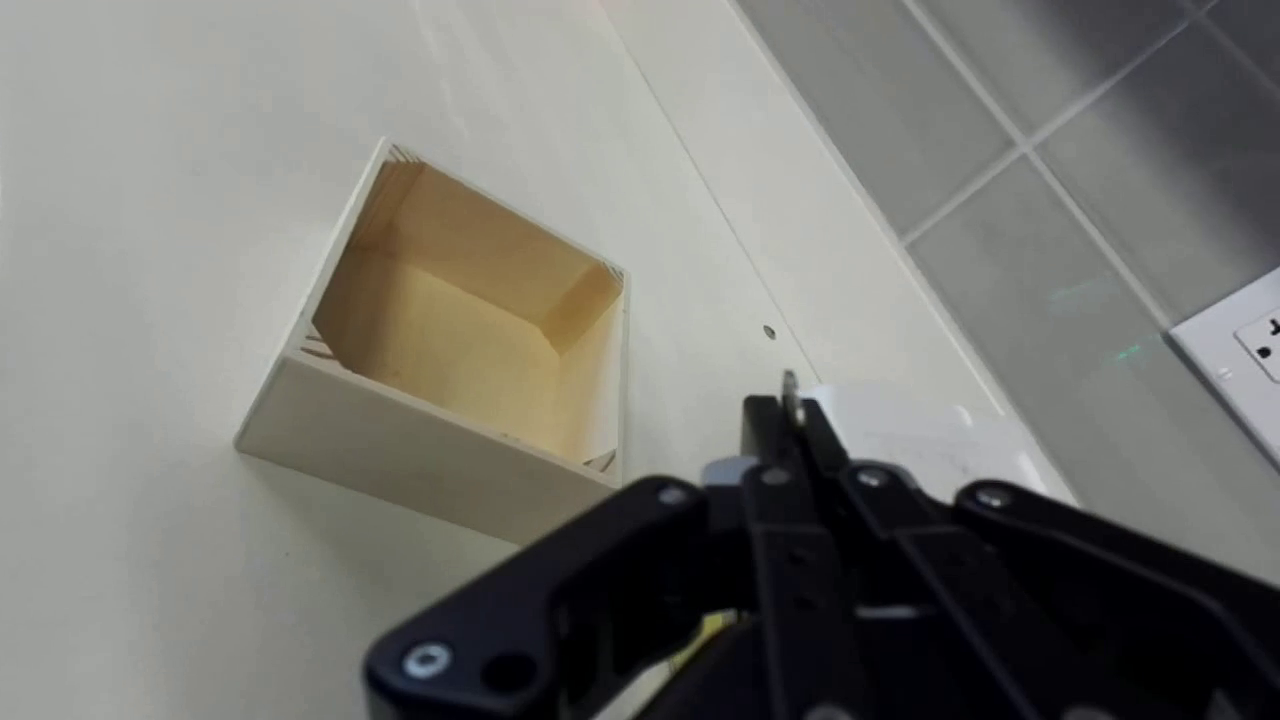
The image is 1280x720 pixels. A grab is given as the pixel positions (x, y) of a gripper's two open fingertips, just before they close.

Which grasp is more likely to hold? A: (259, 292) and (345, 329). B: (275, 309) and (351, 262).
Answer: A

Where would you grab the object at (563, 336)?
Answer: [[261, 256], [367, 311]]

